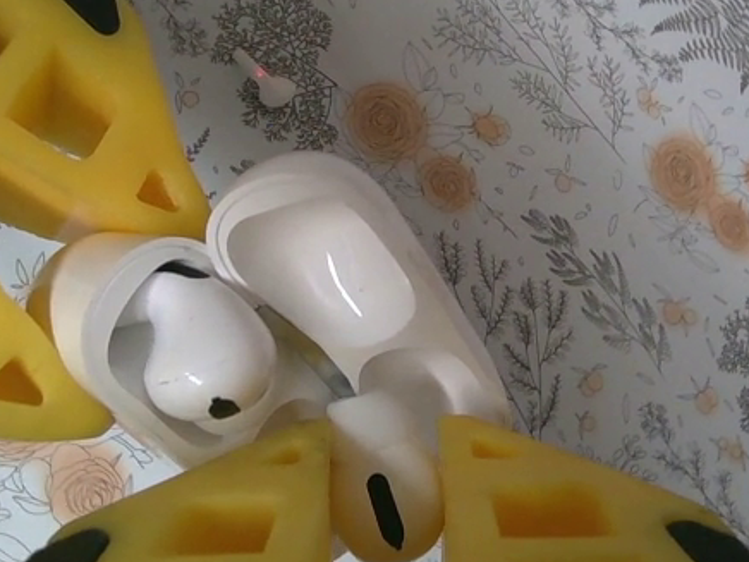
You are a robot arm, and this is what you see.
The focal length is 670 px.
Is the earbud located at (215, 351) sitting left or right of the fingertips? I'm going with left.
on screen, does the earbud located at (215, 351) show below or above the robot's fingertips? The earbud located at (215, 351) appears above the robot's fingertips in the picture.
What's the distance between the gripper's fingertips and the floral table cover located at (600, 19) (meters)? Distance is 0.337m.
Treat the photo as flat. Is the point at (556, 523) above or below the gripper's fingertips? In the photo, the point at (556, 523) is below the gripper's fingertips.
